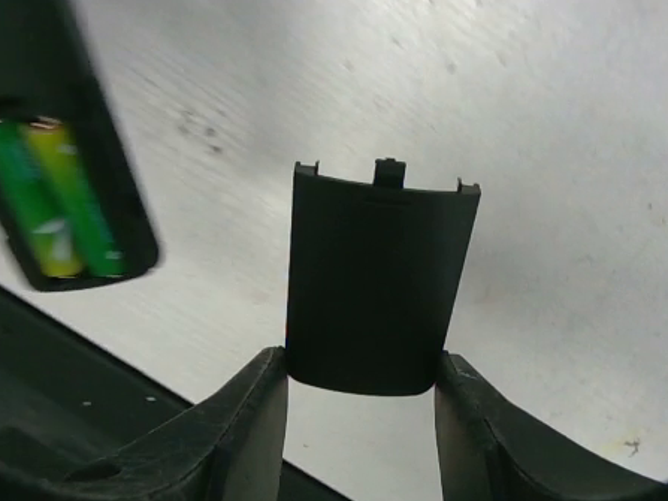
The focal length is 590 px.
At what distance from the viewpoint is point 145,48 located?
0.25 metres

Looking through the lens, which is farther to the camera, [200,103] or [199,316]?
[199,316]

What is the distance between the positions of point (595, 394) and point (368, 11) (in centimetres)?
19.0

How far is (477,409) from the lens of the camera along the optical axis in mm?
98

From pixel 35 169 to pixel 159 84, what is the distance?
0.389ft

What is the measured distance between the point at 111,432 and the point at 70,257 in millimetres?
176

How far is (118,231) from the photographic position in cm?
15.4

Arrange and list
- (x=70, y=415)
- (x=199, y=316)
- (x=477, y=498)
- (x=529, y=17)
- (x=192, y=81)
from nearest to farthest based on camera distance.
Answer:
(x=477, y=498) → (x=529, y=17) → (x=192, y=81) → (x=199, y=316) → (x=70, y=415)

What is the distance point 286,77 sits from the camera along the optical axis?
0.24 meters

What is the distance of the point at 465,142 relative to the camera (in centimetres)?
23.7

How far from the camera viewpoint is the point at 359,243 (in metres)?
0.12

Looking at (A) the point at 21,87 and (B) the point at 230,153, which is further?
(B) the point at 230,153

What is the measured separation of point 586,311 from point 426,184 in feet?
0.29

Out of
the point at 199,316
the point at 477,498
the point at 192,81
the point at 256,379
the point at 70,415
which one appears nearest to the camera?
the point at 477,498

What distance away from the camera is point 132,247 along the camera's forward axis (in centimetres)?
15.7

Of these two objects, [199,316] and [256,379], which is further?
[199,316]

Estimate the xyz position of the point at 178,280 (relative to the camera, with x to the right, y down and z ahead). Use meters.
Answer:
(-0.070, 0.014, 0.273)

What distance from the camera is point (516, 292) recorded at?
250mm

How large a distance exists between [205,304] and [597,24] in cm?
20.0

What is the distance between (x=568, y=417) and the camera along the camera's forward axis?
261 millimetres

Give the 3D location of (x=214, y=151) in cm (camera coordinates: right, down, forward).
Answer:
(-5.0, -4.1, 25.4)

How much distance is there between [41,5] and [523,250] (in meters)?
0.19

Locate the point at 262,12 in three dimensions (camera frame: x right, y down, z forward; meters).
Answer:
(-0.028, -0.092, 0.237)
